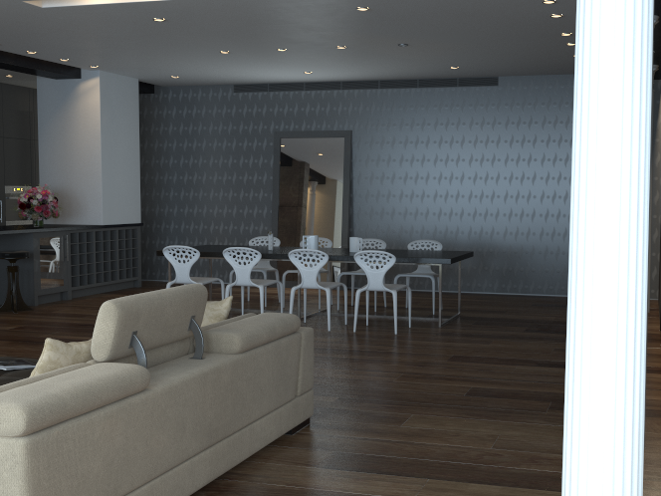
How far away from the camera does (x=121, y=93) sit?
41.2 feet

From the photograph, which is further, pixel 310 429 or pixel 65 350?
pixel 310 429

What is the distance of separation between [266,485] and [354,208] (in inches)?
347

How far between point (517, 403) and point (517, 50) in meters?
5.24

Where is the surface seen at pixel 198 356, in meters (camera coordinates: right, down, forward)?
(-0.63, 0.52, 4.31)

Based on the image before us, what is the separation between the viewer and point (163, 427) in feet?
12.2

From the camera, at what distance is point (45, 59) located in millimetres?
11145

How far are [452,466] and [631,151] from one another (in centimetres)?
294

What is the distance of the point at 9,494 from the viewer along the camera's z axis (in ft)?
9.76

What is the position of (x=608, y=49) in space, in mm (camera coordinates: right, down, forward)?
(587, -420, 1834)

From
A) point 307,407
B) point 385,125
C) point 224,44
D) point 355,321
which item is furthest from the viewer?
point 385,125

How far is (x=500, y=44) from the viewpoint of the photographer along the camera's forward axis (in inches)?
372

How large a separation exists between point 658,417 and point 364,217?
304 inches

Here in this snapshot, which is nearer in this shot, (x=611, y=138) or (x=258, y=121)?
(x=611, y=138)

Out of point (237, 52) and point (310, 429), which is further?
point (237, 52)

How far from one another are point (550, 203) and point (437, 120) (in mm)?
1974

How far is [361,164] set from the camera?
41.9 feet

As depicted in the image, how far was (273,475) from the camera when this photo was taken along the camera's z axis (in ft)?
14.3

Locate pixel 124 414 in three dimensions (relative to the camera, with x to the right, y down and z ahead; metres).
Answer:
(-0.79, 0.64, 3.46)

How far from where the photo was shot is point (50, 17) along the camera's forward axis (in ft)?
27.8

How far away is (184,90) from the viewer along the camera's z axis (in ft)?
44.9

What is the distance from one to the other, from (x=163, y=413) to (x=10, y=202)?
36.2 feet

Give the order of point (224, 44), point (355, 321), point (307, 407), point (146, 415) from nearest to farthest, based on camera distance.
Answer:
1. point (146, 415)
2. point (307, 407)
3. point (355, 321)
4. point (224, 44)
